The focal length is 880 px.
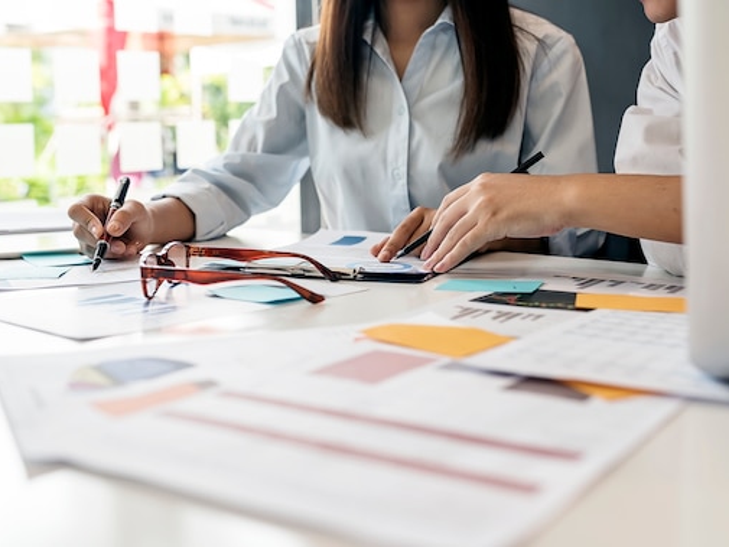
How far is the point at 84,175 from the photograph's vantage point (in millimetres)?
1945

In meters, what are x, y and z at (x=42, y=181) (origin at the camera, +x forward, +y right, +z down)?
(1.88, -0.69, -0.20)

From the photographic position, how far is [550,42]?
1.43m

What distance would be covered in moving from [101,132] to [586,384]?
1.68 m

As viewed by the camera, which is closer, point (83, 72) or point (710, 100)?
point (710, 100)

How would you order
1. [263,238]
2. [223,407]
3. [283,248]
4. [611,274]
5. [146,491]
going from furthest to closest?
1. [263,238]
2. [283,248]
3. [611,274]
4. [223,407]
5. [146,491]

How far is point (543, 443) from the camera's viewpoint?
38cm

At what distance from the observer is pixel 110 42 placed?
1962 millimetres

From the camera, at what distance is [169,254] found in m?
0.92

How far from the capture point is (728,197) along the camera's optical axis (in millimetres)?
464

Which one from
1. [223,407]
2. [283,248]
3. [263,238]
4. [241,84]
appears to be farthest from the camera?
[241,84]

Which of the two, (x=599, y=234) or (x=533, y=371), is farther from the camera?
(x=599, y=234)

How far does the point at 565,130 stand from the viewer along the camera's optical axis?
1409 millimetres

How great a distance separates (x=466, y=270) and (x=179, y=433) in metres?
0.60

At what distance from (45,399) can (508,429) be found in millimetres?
242

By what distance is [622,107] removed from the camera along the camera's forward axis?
1694 millimetres

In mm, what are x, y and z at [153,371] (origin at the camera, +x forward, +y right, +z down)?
(507, -121, 57)

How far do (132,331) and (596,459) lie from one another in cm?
40

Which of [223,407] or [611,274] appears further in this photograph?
[611,274]

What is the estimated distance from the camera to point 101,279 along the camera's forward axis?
930mm

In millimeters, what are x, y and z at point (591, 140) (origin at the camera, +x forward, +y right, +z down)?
(1394, 355, -208)

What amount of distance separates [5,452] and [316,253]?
27.5 inches

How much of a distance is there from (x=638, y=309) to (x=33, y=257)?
2.44 feet
